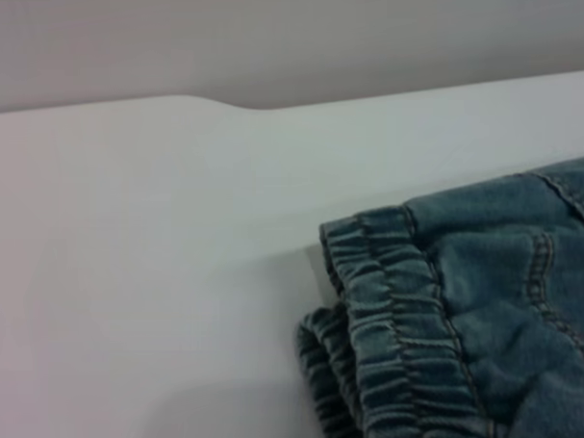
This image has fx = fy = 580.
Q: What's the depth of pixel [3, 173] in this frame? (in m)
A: Maybe 0.312 m.
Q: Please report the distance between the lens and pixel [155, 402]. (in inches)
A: That's 9.3 in.
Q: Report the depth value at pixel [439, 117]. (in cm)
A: 36.4 cm, roughly.
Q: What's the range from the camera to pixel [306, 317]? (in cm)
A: Around 25.5 cm.
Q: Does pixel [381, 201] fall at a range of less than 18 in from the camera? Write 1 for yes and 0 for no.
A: 1
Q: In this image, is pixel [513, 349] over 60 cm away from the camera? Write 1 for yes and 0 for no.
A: 0
